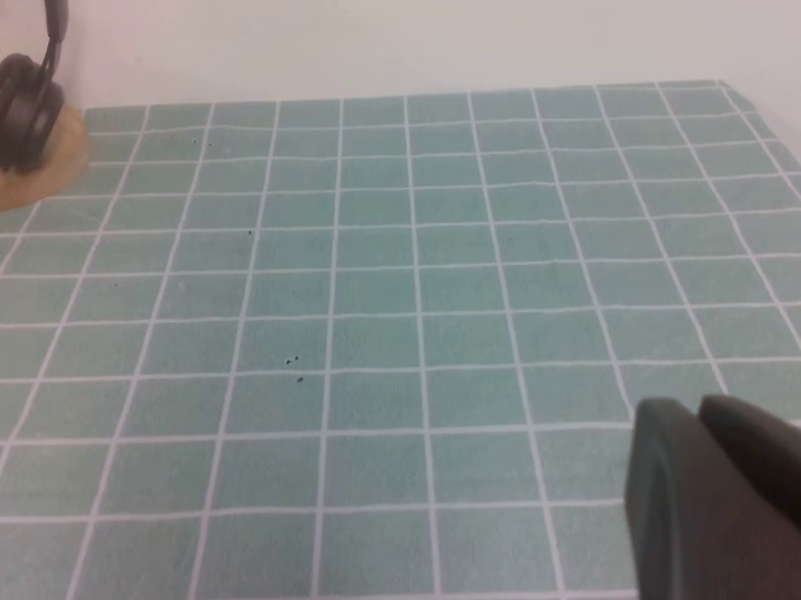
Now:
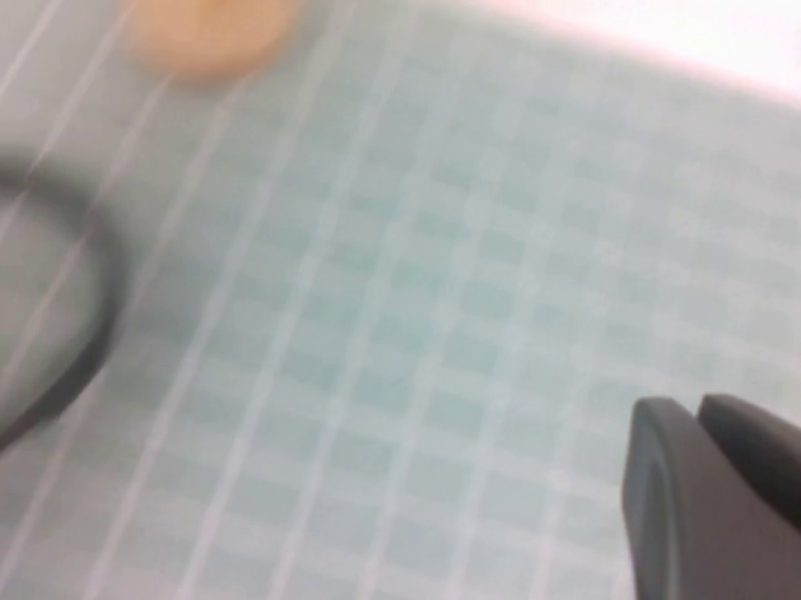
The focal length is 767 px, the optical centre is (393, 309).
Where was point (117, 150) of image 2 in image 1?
out of view
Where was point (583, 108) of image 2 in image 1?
out of view
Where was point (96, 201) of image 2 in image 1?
out of view
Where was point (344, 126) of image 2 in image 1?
out of view
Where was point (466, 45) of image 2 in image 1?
out of view
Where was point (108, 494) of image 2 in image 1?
out of view
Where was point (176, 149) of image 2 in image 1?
out of view
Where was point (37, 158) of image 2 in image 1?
out of view
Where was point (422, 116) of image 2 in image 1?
out of view
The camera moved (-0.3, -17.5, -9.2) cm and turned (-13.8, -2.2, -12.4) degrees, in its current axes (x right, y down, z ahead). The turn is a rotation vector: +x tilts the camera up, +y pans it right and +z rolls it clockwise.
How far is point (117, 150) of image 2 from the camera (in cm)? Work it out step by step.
Same point in image 1: out of view, so can't triangulate
Estimated depth ≈ 37.9 cm
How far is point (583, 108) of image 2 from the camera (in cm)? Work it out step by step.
Same point in image 1: out of view, so can't triangulate
Estimated depth ≈ 42.2 cm
